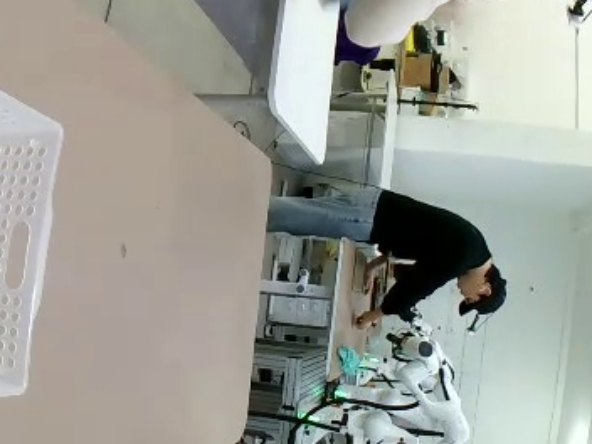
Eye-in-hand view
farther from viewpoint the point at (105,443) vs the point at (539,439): The point at (539,439)
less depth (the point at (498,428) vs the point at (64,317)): The point at (64,317)
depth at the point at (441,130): 12.4 feet
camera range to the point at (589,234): 13.0 feet
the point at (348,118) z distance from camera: 12.3 feet
